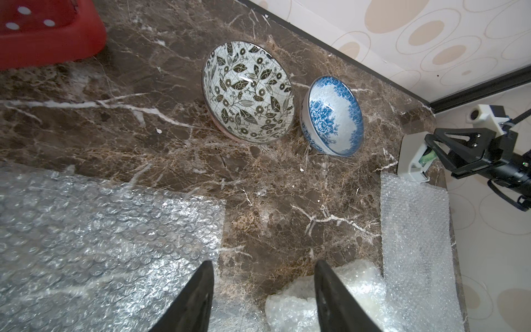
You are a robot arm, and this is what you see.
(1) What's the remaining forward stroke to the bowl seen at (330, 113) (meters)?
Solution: 0.267 meters.
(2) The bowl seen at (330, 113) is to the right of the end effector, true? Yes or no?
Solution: Yes.
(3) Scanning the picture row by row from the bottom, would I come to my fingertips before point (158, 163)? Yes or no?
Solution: Yes.
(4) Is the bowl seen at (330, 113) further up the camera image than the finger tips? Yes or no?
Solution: Yes.
